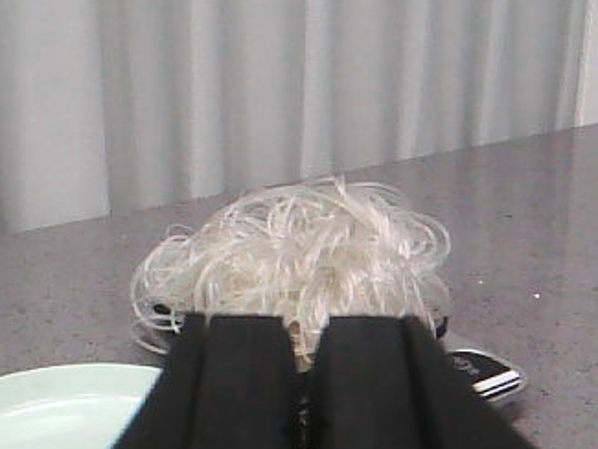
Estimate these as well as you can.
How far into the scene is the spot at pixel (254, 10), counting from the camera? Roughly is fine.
88 centimeters
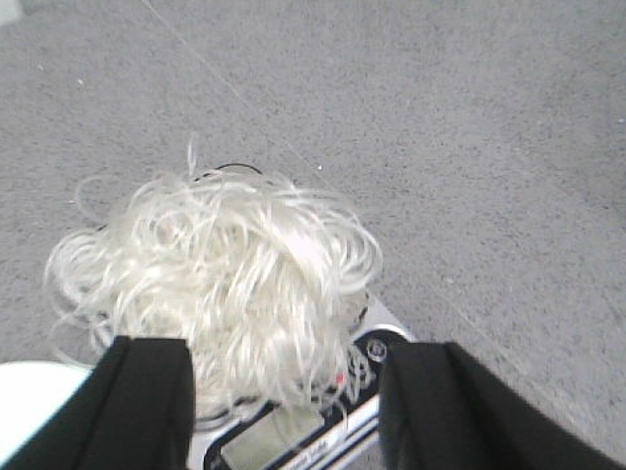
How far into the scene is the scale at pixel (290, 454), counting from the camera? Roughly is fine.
34 centimeters
